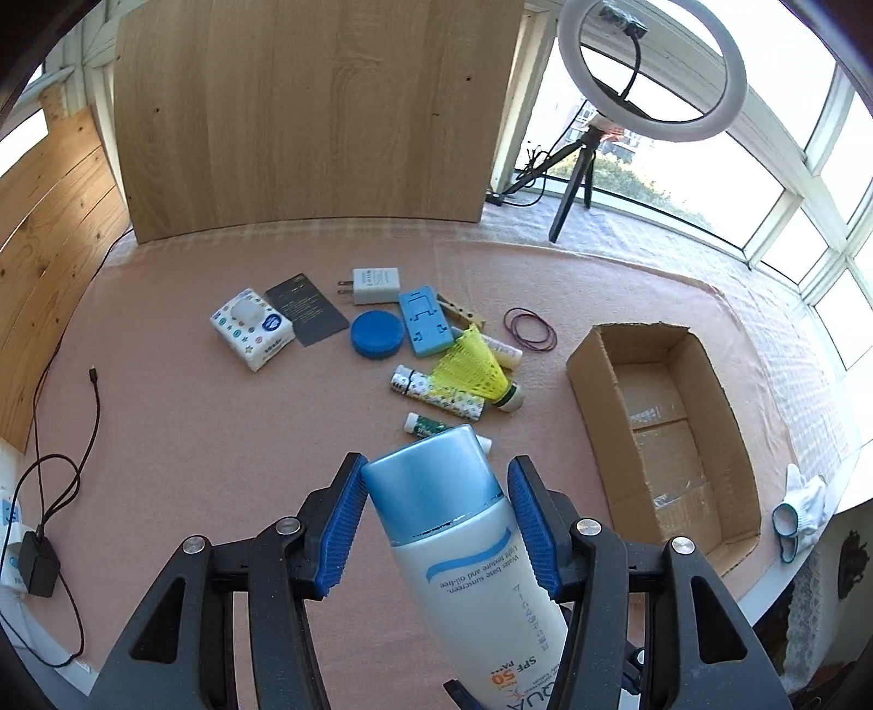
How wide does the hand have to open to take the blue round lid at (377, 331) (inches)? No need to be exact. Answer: 2 in.
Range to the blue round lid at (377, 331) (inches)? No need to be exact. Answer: 12 in.
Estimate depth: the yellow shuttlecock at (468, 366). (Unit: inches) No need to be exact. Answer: 11 in.
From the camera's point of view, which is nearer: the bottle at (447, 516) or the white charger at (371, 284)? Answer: The bottle.
